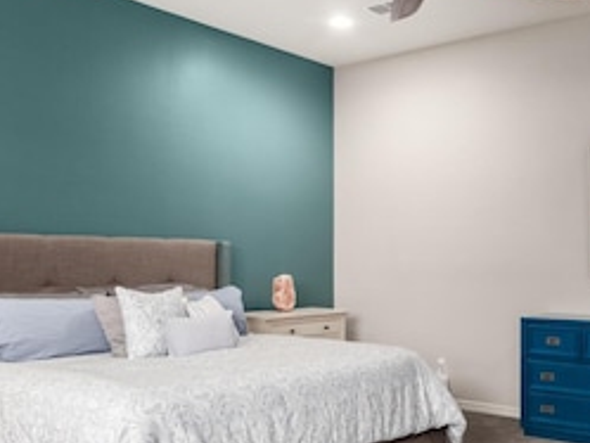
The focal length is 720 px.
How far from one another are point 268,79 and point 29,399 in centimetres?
351

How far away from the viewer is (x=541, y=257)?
5.01m

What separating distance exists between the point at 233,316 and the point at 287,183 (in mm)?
1738

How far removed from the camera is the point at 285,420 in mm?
3110

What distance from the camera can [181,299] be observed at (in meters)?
4.33

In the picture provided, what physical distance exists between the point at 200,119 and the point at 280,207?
3.26 ft

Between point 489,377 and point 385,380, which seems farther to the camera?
point 489,377

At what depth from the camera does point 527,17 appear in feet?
16.3

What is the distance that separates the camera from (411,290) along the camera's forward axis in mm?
5840

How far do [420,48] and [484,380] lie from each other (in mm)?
2706

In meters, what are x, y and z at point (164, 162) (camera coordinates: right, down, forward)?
(-0.85, -0.40, 5.26)

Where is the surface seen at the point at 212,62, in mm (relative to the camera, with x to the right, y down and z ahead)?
(-558, -1158, 5560)

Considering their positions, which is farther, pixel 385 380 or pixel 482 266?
pixel 482 266

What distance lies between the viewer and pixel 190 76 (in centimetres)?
543

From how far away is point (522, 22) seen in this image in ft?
16.6

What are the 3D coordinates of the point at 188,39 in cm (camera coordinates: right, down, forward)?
(-71, -129, 543)

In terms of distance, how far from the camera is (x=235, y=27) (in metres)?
5.54

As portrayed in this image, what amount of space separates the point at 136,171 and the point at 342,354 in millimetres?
2149

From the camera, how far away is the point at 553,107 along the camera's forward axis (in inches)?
197

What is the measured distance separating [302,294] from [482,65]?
2.39 metres
